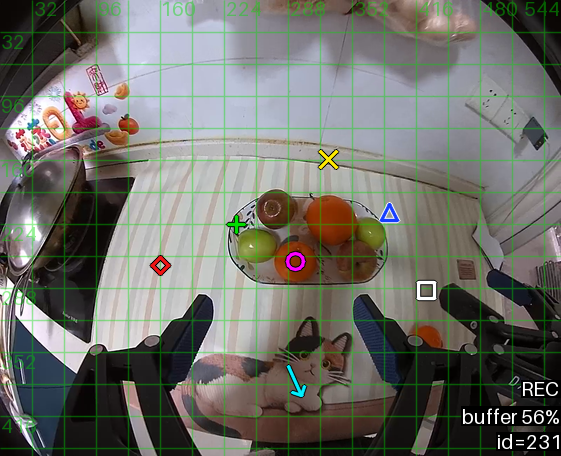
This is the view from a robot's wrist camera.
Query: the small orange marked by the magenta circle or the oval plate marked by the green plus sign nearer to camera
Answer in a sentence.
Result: Between the small orange marked by the magenta circle and the oval plate marked by the green plus sign, the one closer to the camera is the small orange.
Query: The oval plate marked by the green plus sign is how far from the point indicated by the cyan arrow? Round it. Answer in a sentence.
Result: The Euclidean distance from the point indicated by the cyan arrow to the oval plate marked by the green plus sign measures 31 cm.
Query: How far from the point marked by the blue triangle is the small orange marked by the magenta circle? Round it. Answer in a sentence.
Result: The direct distance between the small orange marked by the magenta circle and the point marked by the blue triangle works out to 25 cm.
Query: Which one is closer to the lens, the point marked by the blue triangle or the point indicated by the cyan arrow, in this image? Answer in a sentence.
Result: In the comparison between the point marked by the blue triangle and the point indicated by the cyan arrow, the closer to the camera is the point indicated by the cyan arrow.
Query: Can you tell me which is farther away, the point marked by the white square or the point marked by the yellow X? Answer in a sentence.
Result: From the camera's viewpoint, the farther of the point marked by the white square and the point marked by the yellow X is the point marked by the yellow X.
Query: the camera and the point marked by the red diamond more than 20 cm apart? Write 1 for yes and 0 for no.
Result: 1
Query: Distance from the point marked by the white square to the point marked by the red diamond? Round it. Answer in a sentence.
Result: The direct distance between the point marked by the red diamond and the point marked by the white square works out to 51 cm.
